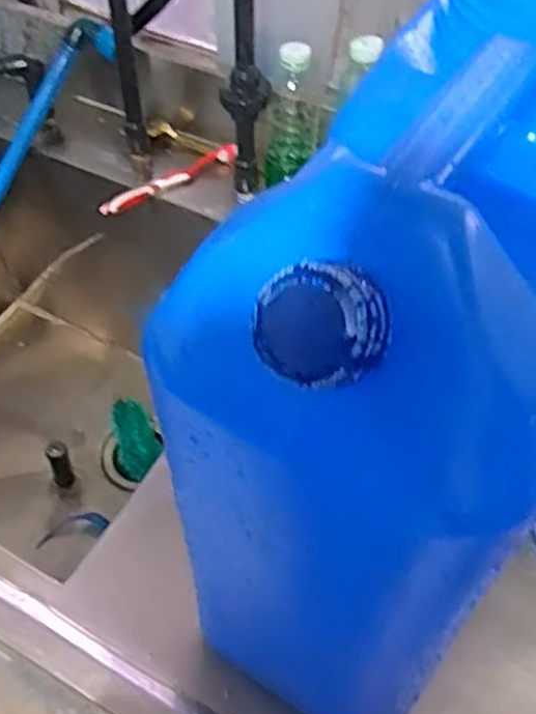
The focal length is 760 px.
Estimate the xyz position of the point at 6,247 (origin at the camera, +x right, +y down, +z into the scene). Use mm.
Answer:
(-409, -172, 1170)

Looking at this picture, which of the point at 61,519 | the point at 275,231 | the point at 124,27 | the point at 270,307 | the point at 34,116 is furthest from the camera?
the point at 61,519

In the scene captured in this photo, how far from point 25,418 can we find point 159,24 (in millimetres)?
608

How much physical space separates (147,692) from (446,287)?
0.442 metres

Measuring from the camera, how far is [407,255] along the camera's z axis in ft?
0.805

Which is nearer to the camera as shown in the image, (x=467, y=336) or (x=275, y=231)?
(x=467, y=336)

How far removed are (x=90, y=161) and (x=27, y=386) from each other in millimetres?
370

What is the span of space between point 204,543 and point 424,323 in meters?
0.238

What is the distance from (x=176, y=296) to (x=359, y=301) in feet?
0.307

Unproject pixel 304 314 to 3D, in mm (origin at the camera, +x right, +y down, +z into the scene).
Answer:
(11, -13, 228)

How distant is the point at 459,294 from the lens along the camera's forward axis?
244mm

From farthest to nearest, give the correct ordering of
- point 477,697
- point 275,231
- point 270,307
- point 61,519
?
1. point 61,519
2. point 477,697
3. point 275,231
4. point 270,307

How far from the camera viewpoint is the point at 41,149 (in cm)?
100.3

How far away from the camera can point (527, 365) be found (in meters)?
0.249

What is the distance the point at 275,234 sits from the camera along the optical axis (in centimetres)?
26.9

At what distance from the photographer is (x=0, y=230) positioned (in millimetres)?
1148

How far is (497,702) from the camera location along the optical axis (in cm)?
60.0

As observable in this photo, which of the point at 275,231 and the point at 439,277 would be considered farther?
the point at 275,231

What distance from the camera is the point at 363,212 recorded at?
249 millimetres

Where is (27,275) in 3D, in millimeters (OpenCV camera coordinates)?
(-396, -135, 1231)

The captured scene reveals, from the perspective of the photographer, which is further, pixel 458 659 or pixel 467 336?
pixel 458 659

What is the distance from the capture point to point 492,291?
0.245 metres

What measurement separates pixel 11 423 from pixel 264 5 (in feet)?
2.305
